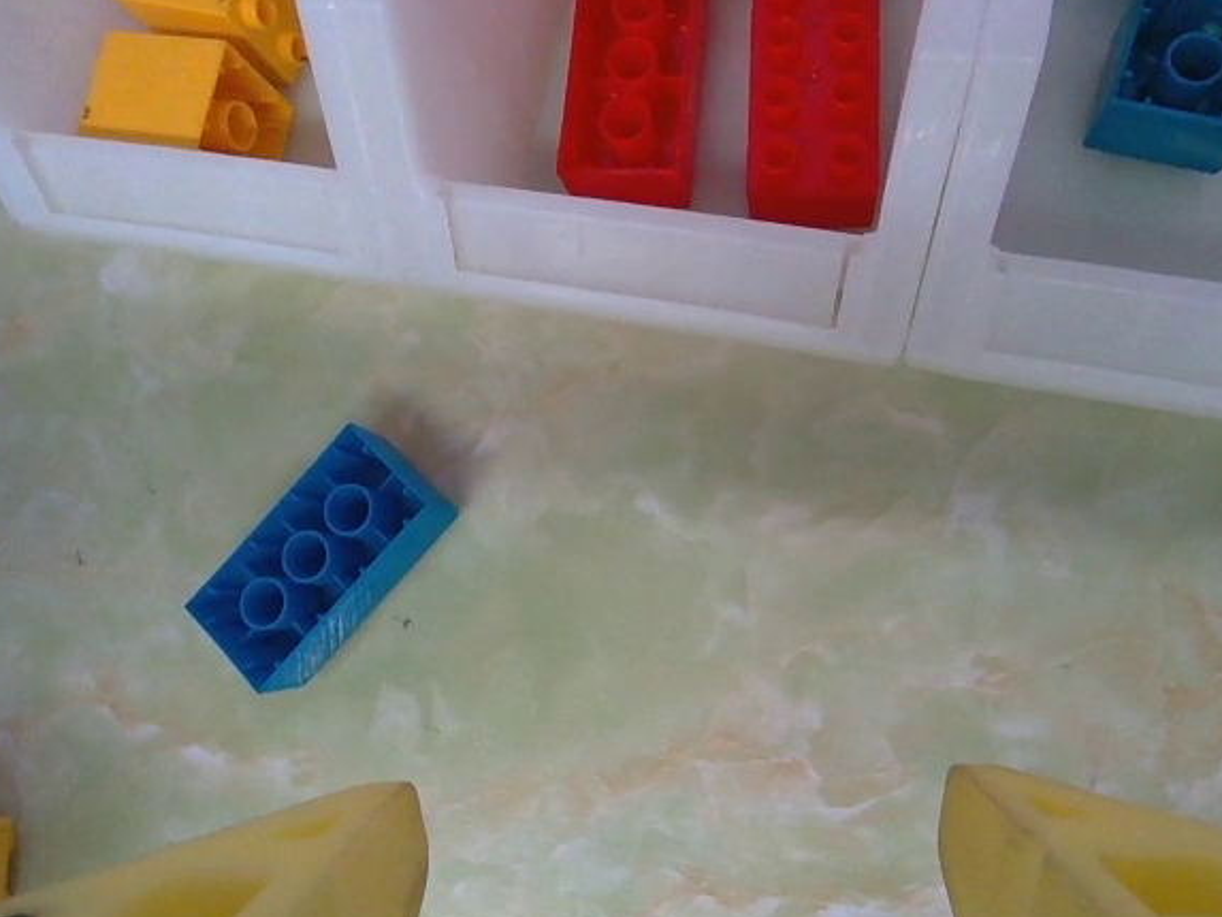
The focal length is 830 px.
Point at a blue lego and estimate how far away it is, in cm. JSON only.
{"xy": [357, 519], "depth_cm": 21.4}
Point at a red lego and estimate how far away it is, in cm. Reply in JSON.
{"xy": [632, 97], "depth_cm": 20.8}
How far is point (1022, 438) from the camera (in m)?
0.205
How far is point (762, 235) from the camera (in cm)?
17.6
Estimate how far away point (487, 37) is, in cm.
19.8
